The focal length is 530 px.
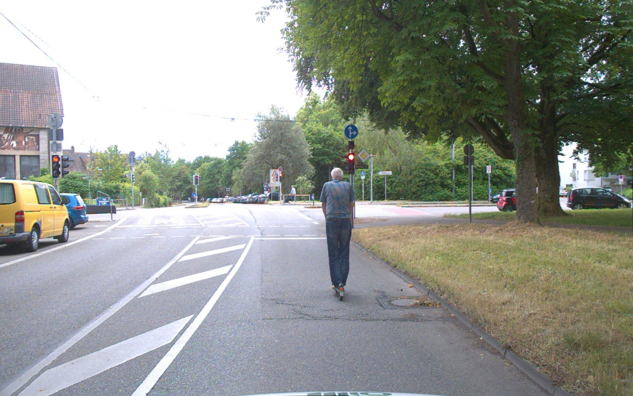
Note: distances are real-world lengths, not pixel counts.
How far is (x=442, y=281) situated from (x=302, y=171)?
55118mm

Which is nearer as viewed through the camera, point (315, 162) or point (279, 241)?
point (279, 241)

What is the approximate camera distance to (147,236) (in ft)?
65.2

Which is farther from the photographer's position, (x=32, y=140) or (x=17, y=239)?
(x=32, y=140)

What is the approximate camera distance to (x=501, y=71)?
678 inches

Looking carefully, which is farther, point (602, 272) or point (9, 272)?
point (9, 272)

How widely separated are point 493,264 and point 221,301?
4574 mm

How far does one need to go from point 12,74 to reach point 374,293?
197ft

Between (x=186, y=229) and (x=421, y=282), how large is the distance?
52.8ft

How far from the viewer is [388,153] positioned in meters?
67.9

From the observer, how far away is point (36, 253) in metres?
15.0

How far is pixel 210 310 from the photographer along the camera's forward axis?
23.6ft

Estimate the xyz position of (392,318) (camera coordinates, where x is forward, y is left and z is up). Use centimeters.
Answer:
(677, -90, -149)

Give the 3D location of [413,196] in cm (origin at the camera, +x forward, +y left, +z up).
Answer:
(5386, -934, -21)

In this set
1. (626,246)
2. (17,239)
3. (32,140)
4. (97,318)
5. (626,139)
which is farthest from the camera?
(32,140)

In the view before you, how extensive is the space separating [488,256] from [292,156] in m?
53.0

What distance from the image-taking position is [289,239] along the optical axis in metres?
18.3

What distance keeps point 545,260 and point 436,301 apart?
2424 millimetres

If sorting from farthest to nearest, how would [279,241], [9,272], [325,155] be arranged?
[325,155], [279,241], [9,272]

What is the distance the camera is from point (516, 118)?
1534cm

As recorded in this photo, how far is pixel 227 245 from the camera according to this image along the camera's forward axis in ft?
53.0

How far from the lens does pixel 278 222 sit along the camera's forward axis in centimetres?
2693

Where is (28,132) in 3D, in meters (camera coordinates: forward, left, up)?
(51.47, 28.33, 5.75)
